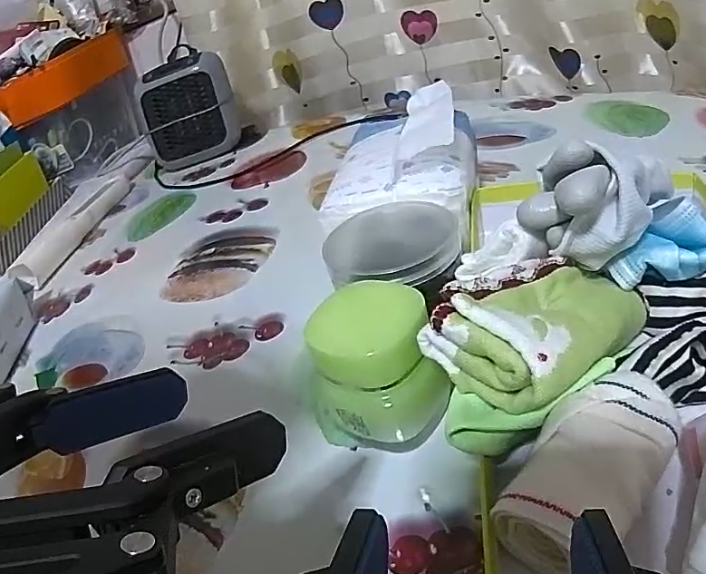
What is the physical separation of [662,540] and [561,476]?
0.047 meters

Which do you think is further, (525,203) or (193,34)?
(193,34)

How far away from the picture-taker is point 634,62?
0.636 meters

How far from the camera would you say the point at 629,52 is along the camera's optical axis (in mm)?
632

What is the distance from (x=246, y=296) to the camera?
0.384 m

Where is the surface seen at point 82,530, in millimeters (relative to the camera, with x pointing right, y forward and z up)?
(-61, 101, -48)

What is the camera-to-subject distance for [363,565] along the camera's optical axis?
0.312 feet

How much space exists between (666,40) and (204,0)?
2.008ft

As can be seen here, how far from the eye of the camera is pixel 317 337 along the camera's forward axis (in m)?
0.227

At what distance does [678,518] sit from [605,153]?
0.148m

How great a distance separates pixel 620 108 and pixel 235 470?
1.722 ft

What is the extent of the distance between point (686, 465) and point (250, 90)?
755 mm

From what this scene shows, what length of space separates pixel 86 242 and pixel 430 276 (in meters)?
0.478

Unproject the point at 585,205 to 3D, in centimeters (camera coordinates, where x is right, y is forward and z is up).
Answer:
(8.9, 20.4, 3.4)

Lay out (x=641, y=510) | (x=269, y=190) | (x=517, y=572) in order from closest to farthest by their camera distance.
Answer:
(x=641, y=510) < (x=517, y=572) < (x=269, y=190)

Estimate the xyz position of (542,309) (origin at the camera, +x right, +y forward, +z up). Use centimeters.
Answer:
(7.2, 20.4, -0.8)

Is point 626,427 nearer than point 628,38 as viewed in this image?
Yes

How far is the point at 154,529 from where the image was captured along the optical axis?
0.337 ft

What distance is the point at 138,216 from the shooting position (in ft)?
1.940

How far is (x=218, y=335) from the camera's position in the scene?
0.356 meters

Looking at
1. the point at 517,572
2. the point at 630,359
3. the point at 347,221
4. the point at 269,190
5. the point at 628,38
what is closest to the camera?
the point at 517,572

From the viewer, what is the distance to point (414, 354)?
21.7cm

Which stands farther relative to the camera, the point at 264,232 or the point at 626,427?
the point at 264,232
